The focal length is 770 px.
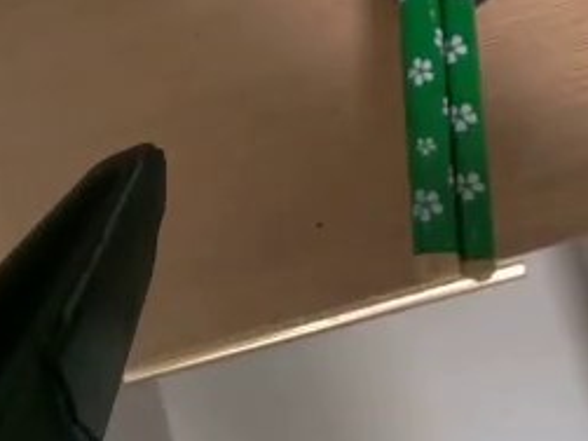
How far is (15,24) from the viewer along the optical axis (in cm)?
17.3

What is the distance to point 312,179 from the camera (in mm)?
161

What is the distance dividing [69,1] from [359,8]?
0.063 metres

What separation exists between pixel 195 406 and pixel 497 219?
464 mm

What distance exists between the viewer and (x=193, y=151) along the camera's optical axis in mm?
164

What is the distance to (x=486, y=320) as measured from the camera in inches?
22.02

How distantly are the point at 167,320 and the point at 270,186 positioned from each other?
1.35 inches

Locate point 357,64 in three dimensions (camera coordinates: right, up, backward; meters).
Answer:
(0.014, 0.033, -0.161)

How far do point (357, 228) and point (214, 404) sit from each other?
0.451 m

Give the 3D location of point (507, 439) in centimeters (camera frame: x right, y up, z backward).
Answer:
(15.8, -16.2, -55.4)

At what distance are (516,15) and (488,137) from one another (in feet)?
0.090

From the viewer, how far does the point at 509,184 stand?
6.02 inches

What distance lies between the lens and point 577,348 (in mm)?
547

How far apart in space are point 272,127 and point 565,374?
457 mm

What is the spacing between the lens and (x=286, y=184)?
0.529 ft

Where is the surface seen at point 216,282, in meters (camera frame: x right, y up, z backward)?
(-0.015, -0.013, -0.162)

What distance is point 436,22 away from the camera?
5.69 inches

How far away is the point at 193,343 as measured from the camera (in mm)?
162
